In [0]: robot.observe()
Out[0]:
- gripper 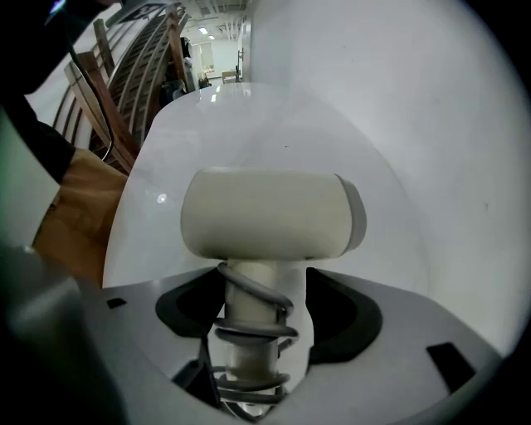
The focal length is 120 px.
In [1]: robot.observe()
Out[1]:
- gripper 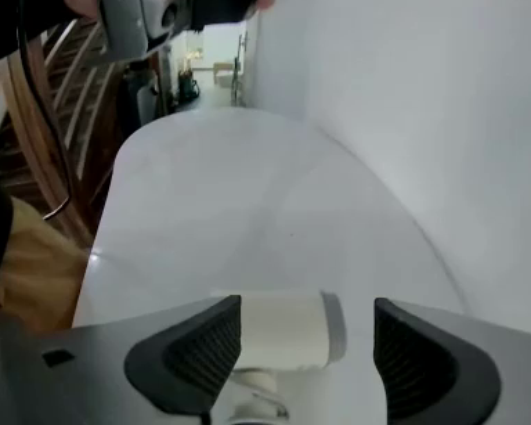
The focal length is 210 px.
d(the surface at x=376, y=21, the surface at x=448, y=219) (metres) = 0.45
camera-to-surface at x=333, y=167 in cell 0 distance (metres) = 0.20
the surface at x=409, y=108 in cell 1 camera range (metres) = 0.30
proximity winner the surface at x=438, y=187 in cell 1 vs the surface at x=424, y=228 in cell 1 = surface at x=438, y=187 in cell 1
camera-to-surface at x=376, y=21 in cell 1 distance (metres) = 0.32
